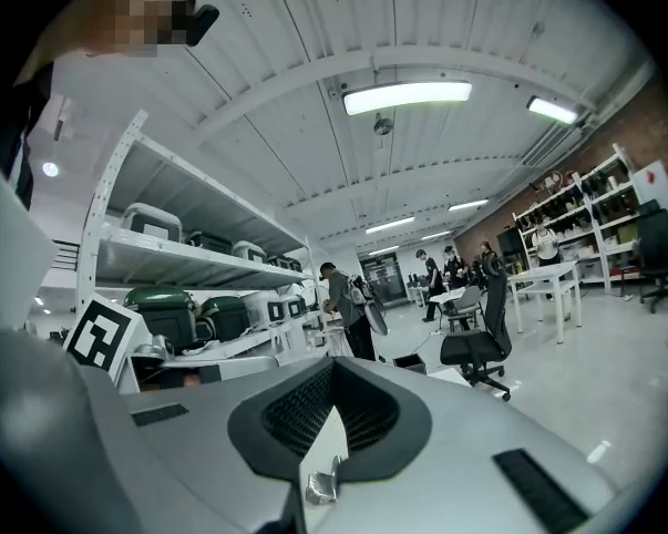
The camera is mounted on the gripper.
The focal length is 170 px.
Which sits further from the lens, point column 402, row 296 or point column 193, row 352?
point column 402, row 296

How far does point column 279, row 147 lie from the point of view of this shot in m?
~1.65 m

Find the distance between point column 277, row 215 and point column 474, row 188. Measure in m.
~4.48 m

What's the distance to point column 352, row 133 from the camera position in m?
~1.66 m

